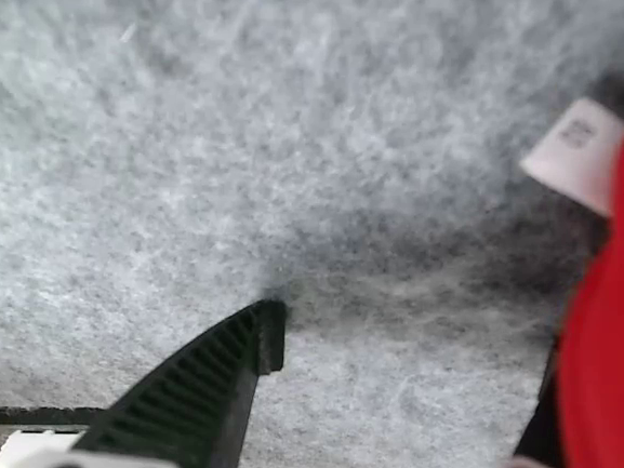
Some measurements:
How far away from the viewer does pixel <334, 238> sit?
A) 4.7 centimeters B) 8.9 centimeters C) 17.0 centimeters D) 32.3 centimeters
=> B
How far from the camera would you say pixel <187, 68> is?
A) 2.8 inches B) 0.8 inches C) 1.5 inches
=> A
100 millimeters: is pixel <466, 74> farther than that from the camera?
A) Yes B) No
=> B
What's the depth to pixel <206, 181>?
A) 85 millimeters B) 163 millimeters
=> A
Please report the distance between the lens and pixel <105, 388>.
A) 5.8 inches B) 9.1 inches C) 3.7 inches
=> A
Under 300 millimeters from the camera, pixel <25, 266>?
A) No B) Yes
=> B
